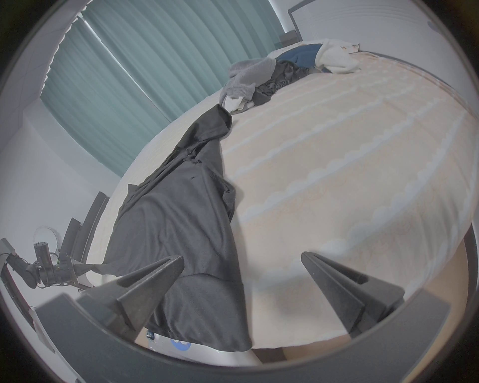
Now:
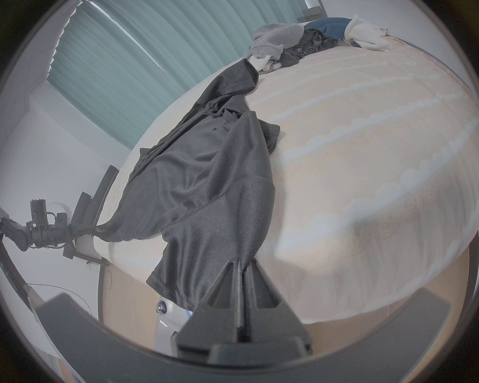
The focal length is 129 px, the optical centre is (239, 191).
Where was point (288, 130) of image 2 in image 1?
[251, 186]
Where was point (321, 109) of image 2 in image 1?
[282, 160]
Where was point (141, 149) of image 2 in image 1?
[129, 186]
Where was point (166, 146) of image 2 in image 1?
[151, 186]
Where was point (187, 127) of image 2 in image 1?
[169, 169]
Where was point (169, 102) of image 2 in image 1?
[156, 130]
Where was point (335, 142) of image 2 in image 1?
[289, 199]
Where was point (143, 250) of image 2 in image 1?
hidden
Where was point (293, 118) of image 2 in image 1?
[257, 171]
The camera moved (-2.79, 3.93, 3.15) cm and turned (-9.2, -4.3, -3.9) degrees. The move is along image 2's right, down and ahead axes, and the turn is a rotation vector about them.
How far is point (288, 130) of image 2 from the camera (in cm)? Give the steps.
In image 1: (251, 186)
Lens distortion: too large to triangulate
Depth by eye ≈ 14.2 cm
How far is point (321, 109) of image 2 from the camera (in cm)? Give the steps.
In image 1: (282, 160)
Lens distortion: too large to triangulate
Depth by eye ≈ 13.1 cm
